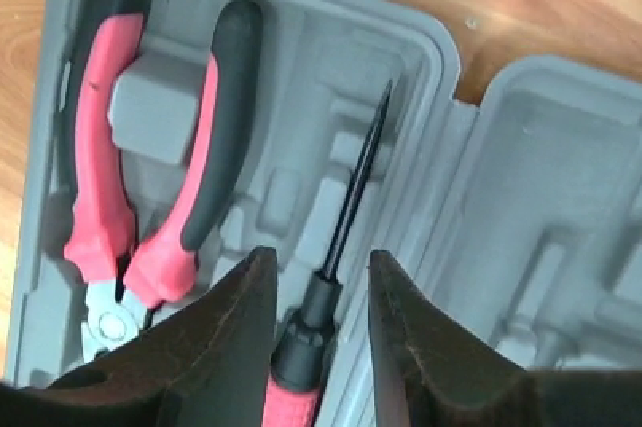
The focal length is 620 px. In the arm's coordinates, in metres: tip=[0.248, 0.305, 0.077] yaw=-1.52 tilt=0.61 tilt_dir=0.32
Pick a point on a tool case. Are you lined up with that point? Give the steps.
Tool case: at (598, 220)
Going straight down, the gripper lands at: (352, 207)
Gap right in the picture: about 0.075 m
Gap up in the picture: about -0.003 m
Picture right, in the arm's axes = (cos(yaw), sin(yaw)) = (cos(-1.52), sin(-1.52)) = (0.051, -0.999)
Picture up, in the arm's axes = (-sin(yaw), cos(yaw)) = (0.999, 0.051)
Move = gap right * picture right + gap up * picture up = 0.075 * (0.051, -0.999) + (-0.003) * (0.999, 0.051) = (0.001, -0.075) m
New position = tip + move = (0.248, 0.305) + (0.001, -0.075) = (0.249, 0.230) m
Length of the move = sqrt(0.001^2 + (-0.075)^2) = 0.075 m
Lined up (within 0.02 m)? 0.075 >= 0.02, so no
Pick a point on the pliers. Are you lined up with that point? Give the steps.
Pliers: at (126, 290)
Going straight down, the gripper lands at: (352, 207)
Gap right in the picture: about -0.078 m
Gap up in the picture: about -0.034 m
Picture right, in the arm's axes = (cos(yaw), sin(yaw)) = (cos(-1.52), sin(-1.52)) = (0.051, -0.999)
Picture up, in the arm's axes = (-sin(yaw), cos(yaw)) = (0.999, 0.051)
Move = gap right * picture right + gap up * picture up = -0.078 * (0.051, -0.999) + (-0.034) * (0.999, 0.051) = (-0.038, 0.076) m
New position = tip + move = (0.248, 0.305) + (-0.038, 0.076) = (0.210, 0.381) m
Length of the move = sqrt((-0.038)^2 + 0.076^2) = 0.085 m
Lined up (within 0.02 m)? 0.085 >= 0.02, so no
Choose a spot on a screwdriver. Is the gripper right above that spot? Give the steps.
Screwdriver: at (297, 362)
Going straight down, the gripper lands at: (352, 207)
Gap right in the picture: about -0.018 m
Gap up in the picture: about -0.055 m
Picture right, in the arm's axes = (cos(yaw), sin(yaw)) = (cos(-1.52), sin(-1.52)) = (0.051, -0.999)
Picture up, in the arm's axes = (-sin(yaw), cos(yaw)) = (0.999, 0.051)
Move = gap right * picture right + gap up * picture up = -0.018 * (0.051, -0.999) + (-0.055) * (0.999, 0.051) = (-0.056, 0.015) m
New position = tip + move = (0.248, 0.305) + (-0.056, 0.015) = (0.192, 0.320) m
Length of the move = sqrt((-0.056)^2 + 0.015^2) = 0.058 m
Lined up (within 0.02 m)? 0.058 >= 0.02, so no
